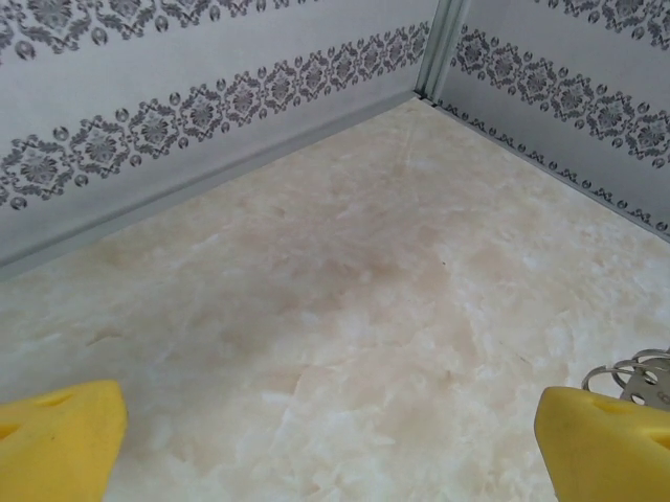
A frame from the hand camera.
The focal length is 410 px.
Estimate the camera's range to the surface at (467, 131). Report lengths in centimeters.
about 66.2 cm
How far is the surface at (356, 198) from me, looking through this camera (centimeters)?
about 52.3 cm
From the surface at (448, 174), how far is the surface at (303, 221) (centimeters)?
about 23.2 cm
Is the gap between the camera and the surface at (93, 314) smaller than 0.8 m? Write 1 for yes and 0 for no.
1
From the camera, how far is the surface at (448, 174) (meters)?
about 0.579 m
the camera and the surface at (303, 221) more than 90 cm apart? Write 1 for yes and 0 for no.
0
